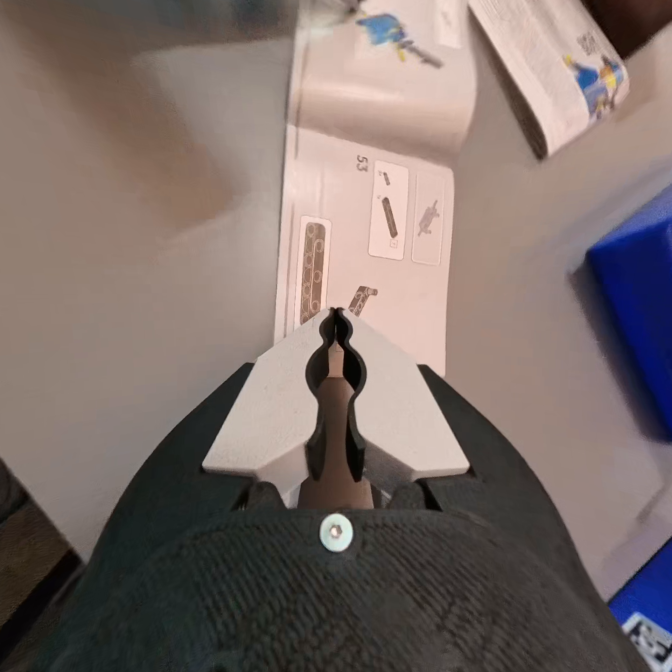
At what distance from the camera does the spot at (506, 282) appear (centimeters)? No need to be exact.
Somewhere near 19 centimeters.
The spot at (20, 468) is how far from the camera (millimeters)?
Close to 116 millimeters.
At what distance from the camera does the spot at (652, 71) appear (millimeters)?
Somewhere near 247 millimeters.
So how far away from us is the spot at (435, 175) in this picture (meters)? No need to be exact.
The depth is 0.18 meters.
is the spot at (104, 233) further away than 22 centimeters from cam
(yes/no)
no
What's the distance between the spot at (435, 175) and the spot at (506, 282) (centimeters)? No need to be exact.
Estimated: 9 centimeters.
